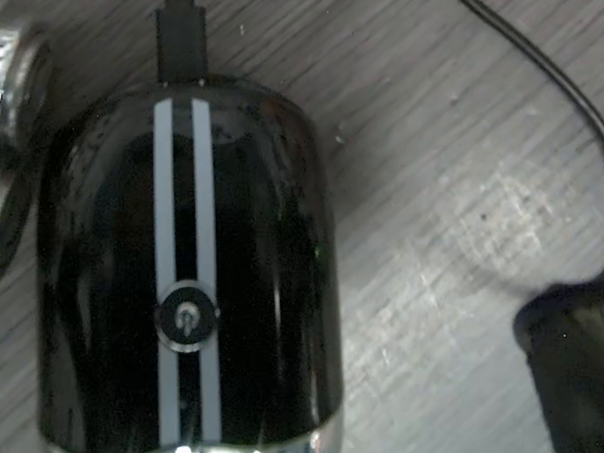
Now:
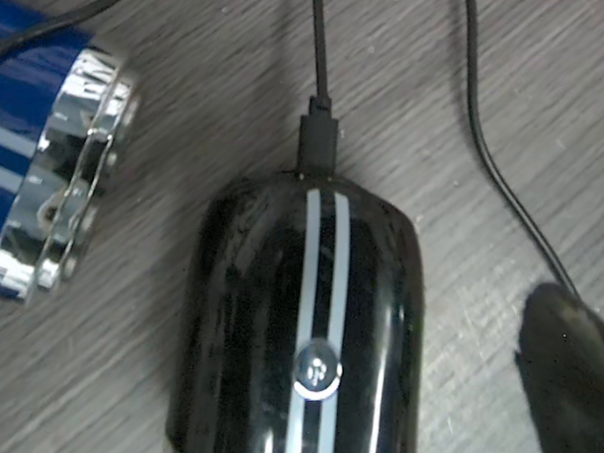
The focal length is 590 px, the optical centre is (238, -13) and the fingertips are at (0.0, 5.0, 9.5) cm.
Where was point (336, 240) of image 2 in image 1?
[195, 160]
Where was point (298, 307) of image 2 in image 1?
[153, 248]
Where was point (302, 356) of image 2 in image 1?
[167, 304]
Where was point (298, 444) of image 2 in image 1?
[174, 406]
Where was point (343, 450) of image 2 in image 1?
[237, 404]
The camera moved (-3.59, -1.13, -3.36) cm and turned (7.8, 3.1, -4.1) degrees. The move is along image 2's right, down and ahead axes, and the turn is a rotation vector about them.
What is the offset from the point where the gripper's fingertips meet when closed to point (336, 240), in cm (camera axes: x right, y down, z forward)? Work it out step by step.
Match in image 1: (195, 160)
Lens distortion: small
Without the rotation = (195, 160) rotated by (-7.8, -3.1, 4.1) degrees = (144, 248)
Parallax in x = 144 - 336 = -192 px
Pixels from centre = 144 - 238 = -94 px
Depth = (focal length * move right - pixels from centre * move ahead) / parallax = (590 * (-3.59) - (-94) * (-3.36)) / (-192) = (-2118.1 - 315.84) / (-192) = -2433.94 / (-192) = 12.7 cm
Right of the camera ≈ 2.1 cm
Down from the camera ≈ 5.1 cm
Offset = (right, down, depth) - fingertips = (2.1, 5.1, 12.7) - (0.0, 5.0, 9.5) = (2.1, 0.1, 3.2) cm
Between the fingers? no
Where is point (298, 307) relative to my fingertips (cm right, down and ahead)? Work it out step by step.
Match in image 1: (153, 248)
Lens distortion: small
Without the rotation = (153, 248) rotated by (-7.8, -3.1, 4.1) degrees = (89, 346)
Parallax in x = 89 - 298 = -209 px
Pixels from centre = 89 - 238 = -149 px
Depth = (focal length * move right - pixels from centre * move ahead) / parallax = (590 * (-3.59) - (-149) * (-3.36)) / (-209) = (-2118.1 - 500.64) / (-209) = -2618.74 / (-209) = 12.5 cm
Right of the camera ≈ 1.3 cm
Down from the camera ≈ 6.4 cm
Offset = (right, down, depth) - fingertips = (1.3, 6.4, 12.5) - (0.0, 5.0, 9.5) = (1.3, 1.4, 3.0) cm
Between the fingers? no
